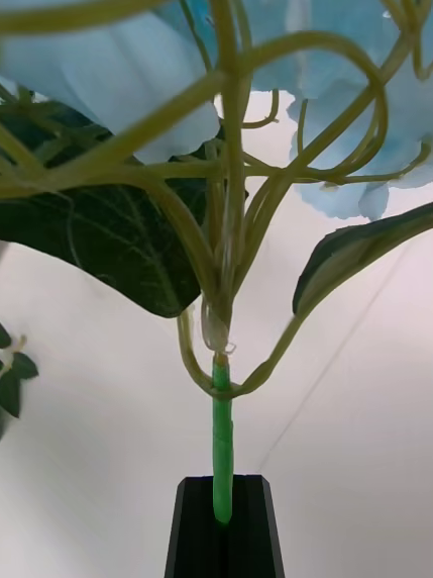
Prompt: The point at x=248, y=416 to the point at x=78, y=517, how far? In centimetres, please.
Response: Roughly 19.9 centimetres.

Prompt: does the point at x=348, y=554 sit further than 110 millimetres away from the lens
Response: Yes.

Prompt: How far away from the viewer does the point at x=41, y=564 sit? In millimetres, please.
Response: Roughly 369 millimetres.

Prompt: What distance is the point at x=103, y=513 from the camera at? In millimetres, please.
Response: Roughly 343 millimetres.

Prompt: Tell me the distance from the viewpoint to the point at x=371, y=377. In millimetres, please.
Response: Roughly 255 millimetres.

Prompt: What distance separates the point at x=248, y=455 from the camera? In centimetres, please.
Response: Roughly 28.6 centimetres.

